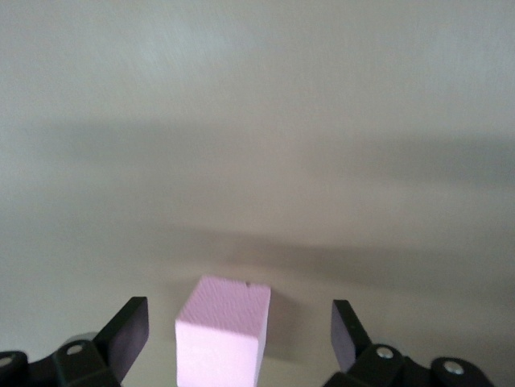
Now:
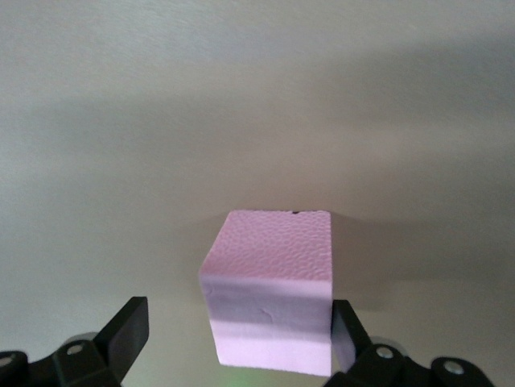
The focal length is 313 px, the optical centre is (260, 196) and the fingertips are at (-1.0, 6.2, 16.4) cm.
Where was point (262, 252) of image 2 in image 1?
[220, 312]
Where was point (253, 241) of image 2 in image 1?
[215, 302]
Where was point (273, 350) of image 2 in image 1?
[216, 381]
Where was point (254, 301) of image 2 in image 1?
[209, 346]
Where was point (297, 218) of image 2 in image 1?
[248, 288]
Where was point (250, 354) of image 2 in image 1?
[202, 382]
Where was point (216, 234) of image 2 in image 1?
[190, 291]
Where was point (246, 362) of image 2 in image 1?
out of view
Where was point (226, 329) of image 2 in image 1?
[187, 363]
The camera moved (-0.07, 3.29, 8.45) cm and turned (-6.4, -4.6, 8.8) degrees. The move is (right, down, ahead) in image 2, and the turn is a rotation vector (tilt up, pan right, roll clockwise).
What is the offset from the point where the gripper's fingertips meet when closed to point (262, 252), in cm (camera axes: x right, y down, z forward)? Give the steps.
Match in image 1: (220, 312)
Lens distortion: small
With the camera's turn undone = (220, 312) rotated by (6.4, 4.6, -8.8) degrees = (261, 276)
Shift in y = 276 - 252 = 24 px
Pixels from centre = 276 - 196 = 80 px
Depth = (focal length * move down - pixels from centre * move ahead) / shift = (313 * 3.29 - 80 * 8.45) / 24 = (1029.77 - 676) / 24 = 353.77 / 24 = 14.7 cm
Right of the camera = (x - centre x) * depth / focal length = (262 - 260) * 14.7 / 313 = 0.1 cm
Down from the camera = (y - centre y) * depth / focal length = (252 - 196) * 14.7 / 313 = 2.6 cm
Offset = (right, down, depth) - fingertips = (0.1, 2.6, 14.7) - (-1.0, 6.2, 16.4) = (1.1, -3.6, -1.7) cm
Between the fingers? no
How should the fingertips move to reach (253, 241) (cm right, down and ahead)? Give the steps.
Match in image 1: (215, 302)
Lens distortion: small
With the camera's turn undone = (215, 302) rotated by (6.4, 4.6, -8.8) degrees = (255, 267)
Shift in y = 267 - 241 = 26 px
Pixels from centre = 267 - 196 = 71 px
Depth = (focal length * move down - pixels from centre * move ahead) / shift = (313 * 3.29 - 71 * 8.45) / 26 = (1029.77 - 599.95) / 26 = 429.82 / 26 = 16.5 cm
Right of the camera = (x - centre x) * depth / focal length = (253 - 260) * 16.5 / 313 = -0.4 cm
Down from the camera = (y - centre y) * depth / focal length = (241 - 196) * 16.5 / 313 = 2.4 cm
Offset = (right, down, depth) - fingertips = (-0.4, 2.4, 16.5) - (-1.0, 6.2, 16.4) = (0.6, -3.8, 0.1) cm
Between the fingers? no
